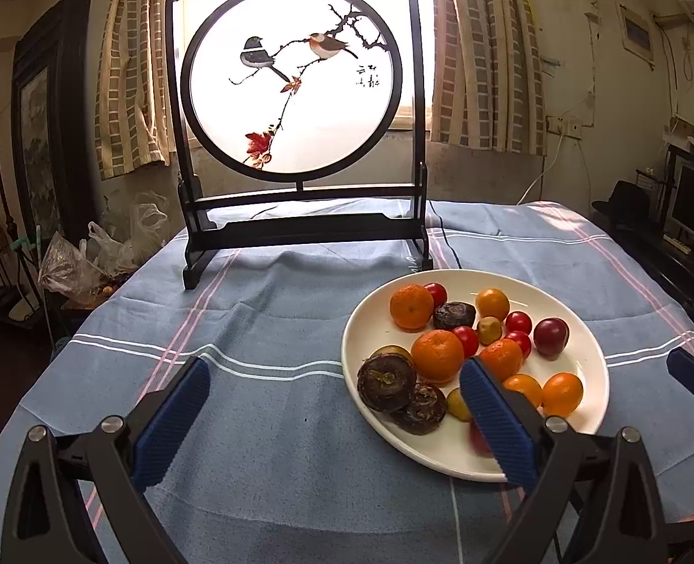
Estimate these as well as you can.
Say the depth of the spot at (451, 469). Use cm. 15.3 cm
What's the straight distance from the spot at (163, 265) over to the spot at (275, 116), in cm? 29.8 cm
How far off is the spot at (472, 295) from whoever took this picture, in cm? 33.9 cm
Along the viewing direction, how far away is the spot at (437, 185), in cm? 108.5 cm
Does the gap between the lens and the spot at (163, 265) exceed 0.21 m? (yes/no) yes
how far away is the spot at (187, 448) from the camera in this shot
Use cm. 19.1 cm
